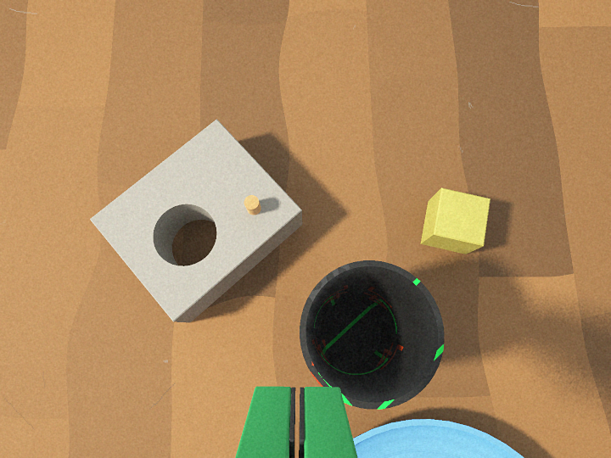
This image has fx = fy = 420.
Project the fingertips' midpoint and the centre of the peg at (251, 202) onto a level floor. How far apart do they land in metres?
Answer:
0.084 meters.
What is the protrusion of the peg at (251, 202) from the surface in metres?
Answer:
0.011 meters.
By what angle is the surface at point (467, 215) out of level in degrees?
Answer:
0°.
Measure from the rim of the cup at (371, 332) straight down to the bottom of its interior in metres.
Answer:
0.069 meters.
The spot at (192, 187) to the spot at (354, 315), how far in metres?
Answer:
0.107 meters.
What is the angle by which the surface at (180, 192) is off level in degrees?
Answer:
0°.
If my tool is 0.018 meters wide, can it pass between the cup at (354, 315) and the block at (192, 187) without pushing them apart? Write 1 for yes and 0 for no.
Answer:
1
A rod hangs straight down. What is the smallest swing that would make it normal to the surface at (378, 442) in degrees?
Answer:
34°.
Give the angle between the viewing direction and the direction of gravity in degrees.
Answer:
13°.
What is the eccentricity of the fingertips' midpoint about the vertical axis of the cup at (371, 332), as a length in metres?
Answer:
0.034 meters.
